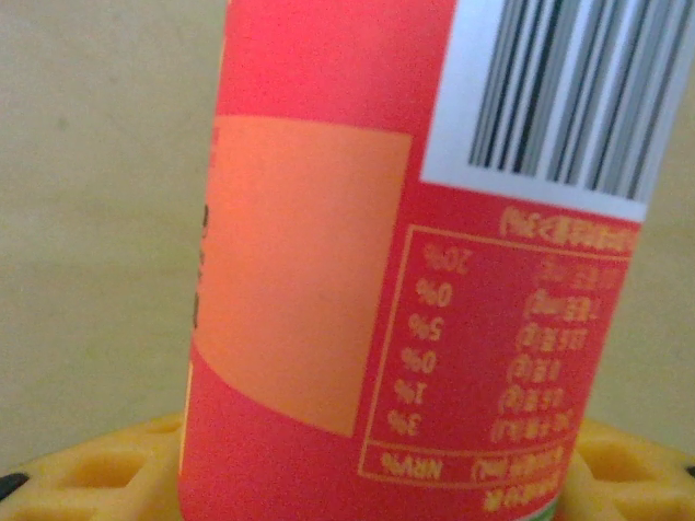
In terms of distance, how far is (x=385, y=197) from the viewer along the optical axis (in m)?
0.04

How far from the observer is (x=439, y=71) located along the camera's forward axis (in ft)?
0.14

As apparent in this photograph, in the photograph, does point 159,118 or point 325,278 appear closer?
point 325,278

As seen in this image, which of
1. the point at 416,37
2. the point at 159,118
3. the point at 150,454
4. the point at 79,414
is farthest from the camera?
the point at 79,414

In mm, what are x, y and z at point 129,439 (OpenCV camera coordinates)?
(-37, 31, 72)

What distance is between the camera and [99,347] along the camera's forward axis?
16.7cm

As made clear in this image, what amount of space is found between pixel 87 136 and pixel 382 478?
13.1 centimetres

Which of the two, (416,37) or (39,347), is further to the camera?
(39,347)

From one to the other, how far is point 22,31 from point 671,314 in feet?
0.71

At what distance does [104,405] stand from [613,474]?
178 millimetres

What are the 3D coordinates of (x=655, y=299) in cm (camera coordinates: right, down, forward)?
(11.6, 1.5, 16.2)

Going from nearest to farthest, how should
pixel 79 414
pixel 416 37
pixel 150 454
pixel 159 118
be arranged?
pixel 416 37 < pixel 150 454 < pixel 159 118 < pixel 79 414

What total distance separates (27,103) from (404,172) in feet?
0.38

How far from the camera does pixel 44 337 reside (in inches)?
5.94

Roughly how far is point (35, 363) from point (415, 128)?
0.547ft

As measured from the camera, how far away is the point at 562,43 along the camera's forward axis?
0.04 metres

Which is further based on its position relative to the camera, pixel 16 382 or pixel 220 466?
pixel 16 382

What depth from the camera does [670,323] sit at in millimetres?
159

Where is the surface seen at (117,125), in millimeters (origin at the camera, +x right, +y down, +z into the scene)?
(-72, -43, 134)

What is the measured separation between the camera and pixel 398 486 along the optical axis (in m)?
0.05

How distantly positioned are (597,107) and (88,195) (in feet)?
0.48

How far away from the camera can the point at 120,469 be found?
7.0 centimetres

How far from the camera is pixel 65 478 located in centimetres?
6.2
